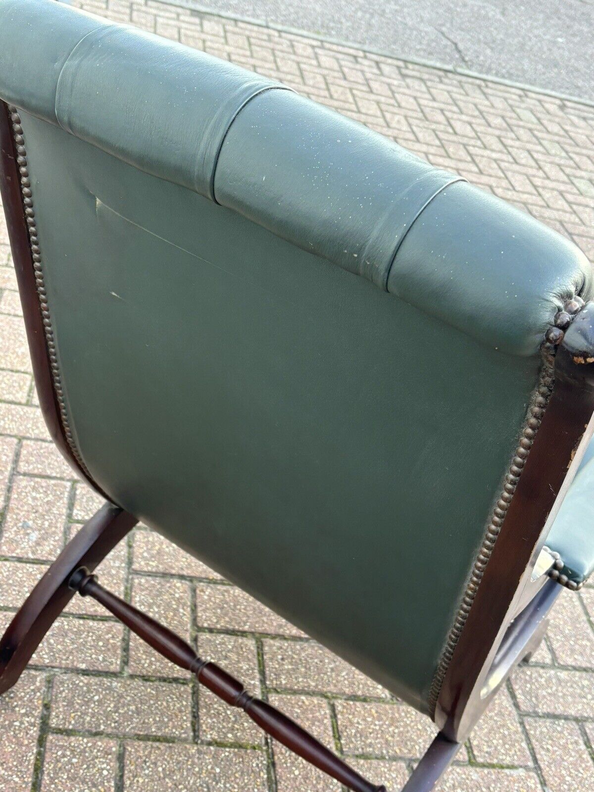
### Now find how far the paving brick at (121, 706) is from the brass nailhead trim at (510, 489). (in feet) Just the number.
3

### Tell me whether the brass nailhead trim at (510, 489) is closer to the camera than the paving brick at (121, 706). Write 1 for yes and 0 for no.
1

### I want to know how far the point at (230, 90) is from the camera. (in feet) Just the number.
4

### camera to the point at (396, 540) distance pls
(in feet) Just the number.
4

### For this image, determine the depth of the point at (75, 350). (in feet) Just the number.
5

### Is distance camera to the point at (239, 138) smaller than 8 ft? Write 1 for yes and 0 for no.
1

